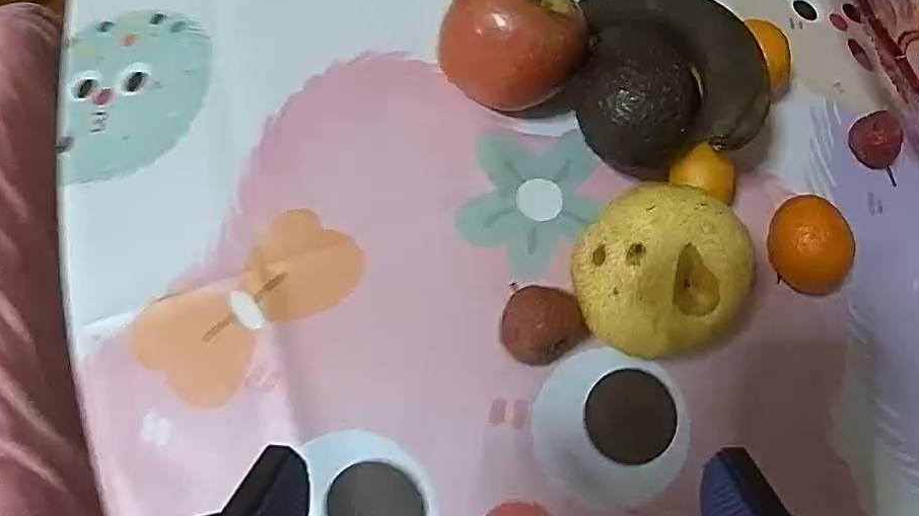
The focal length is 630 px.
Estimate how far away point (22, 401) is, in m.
0.381
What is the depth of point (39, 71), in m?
0.469
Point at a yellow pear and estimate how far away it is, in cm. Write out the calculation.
Position in the image: (664, 270)
Edges: (663, 182), (663, 358)
Span in pixels = 358 - 182 = 176 px
Real span: about 6.5 cm
Depth = focal length * real span / span in pixels = 630 * 6.5 / 176 = 23.3 cm
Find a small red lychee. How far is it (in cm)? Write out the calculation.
Position in the image: (540, 323)
Edges: (525, 287), (553, 361)
Span in pixels = sqrt((553 - 525)^2 + (361 - 287)^2) = 79 px
Real span: about 3.1 cm
Depth = focal length * real span / span in pixels = 630 * 3.1 / 79 = 24.7 cm
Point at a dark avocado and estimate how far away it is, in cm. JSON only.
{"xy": [639, 107], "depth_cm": 24.0}
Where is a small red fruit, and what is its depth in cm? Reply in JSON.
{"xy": [874, 138], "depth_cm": 28.8}
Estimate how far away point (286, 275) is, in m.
0.260
